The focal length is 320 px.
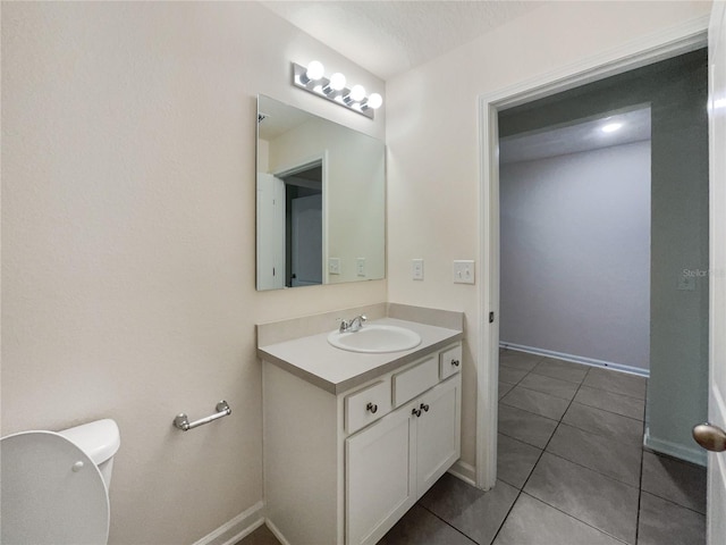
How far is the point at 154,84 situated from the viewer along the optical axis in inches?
43.3

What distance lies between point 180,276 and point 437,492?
5.12ft

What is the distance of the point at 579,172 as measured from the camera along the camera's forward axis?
10.6 feet

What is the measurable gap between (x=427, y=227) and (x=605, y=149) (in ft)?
8.27

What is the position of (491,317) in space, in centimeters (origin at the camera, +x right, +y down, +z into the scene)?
(64, 22, 159)

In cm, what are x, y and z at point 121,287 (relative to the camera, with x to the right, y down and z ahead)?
(-79, 5, 105)

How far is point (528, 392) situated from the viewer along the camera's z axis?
2660mm

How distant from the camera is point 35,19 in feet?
2.92

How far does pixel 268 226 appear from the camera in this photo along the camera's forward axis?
1.42 metres

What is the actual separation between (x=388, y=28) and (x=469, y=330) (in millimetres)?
1518

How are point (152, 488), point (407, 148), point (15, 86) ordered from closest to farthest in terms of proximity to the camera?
point (15, 86) → point (152, 488) → point (407, 148)

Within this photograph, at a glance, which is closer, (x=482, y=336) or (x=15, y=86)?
(x=15, y=86)

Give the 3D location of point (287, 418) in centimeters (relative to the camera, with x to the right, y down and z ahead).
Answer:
(-30, 59, 128)

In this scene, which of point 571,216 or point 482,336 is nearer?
point 482,336

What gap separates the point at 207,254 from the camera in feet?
4.05

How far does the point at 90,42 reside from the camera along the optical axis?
98cm

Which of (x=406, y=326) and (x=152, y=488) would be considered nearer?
(x=152, y=488)

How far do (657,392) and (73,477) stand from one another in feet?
8.92

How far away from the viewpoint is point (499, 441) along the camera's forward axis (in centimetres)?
201

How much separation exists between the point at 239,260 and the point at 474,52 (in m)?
1.52

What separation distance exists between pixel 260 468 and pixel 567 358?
129 inches

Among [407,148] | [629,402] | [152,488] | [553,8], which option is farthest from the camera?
[629,402]

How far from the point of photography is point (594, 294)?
3.20 meters
